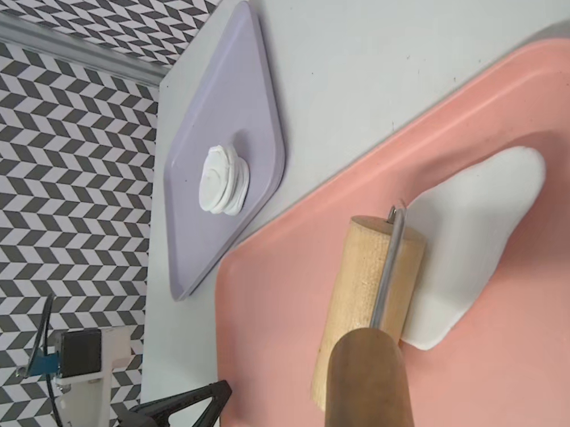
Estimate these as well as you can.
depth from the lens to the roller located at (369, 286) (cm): 16.9
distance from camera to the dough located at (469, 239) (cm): 16.9
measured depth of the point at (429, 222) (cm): 18.3
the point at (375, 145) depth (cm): 25.1
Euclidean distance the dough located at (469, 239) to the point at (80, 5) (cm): 66.2
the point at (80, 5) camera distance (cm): 62.5
